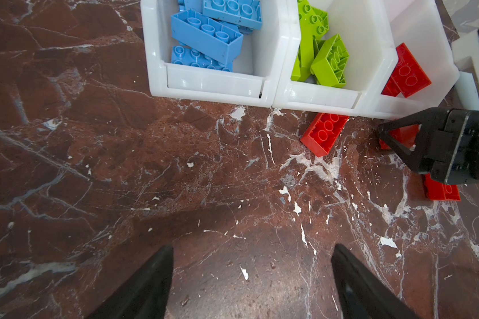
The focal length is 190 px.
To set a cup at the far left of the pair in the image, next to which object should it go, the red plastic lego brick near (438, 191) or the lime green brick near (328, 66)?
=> The lime green brick.
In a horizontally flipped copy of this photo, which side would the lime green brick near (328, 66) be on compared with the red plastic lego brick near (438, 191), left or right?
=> Right.
